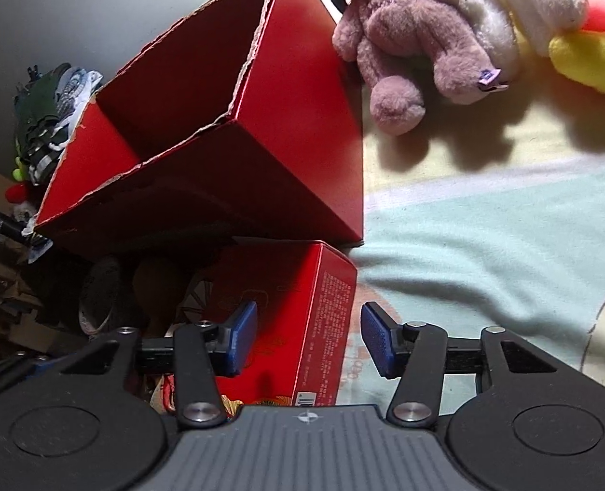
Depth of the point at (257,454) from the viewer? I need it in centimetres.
4.9 cm.
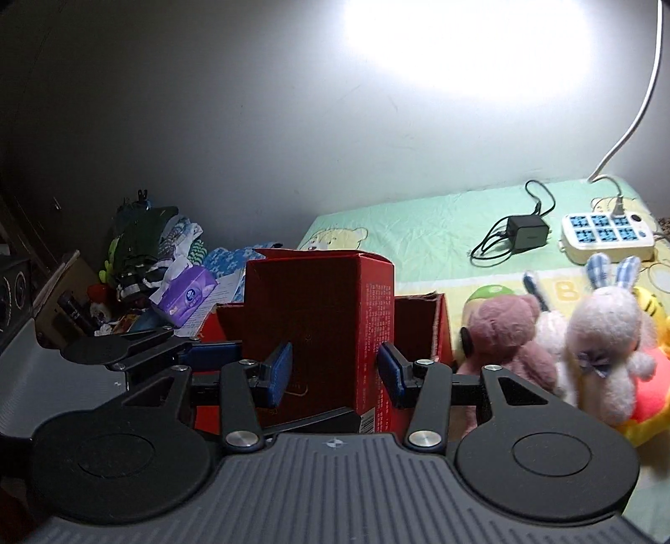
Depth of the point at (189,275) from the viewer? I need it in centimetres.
69.0 cm.
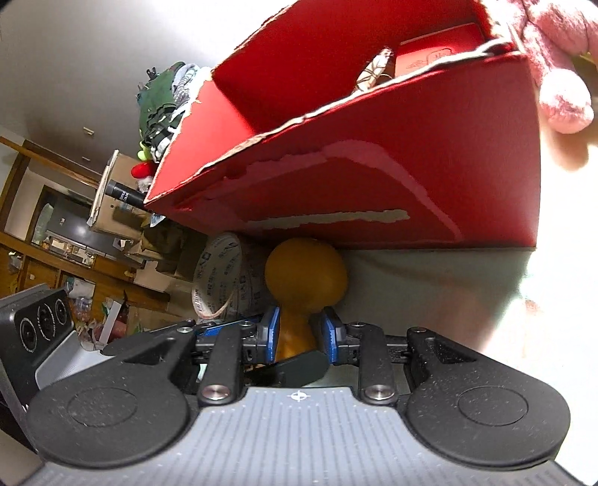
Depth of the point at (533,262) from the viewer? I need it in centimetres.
12.0 cm.
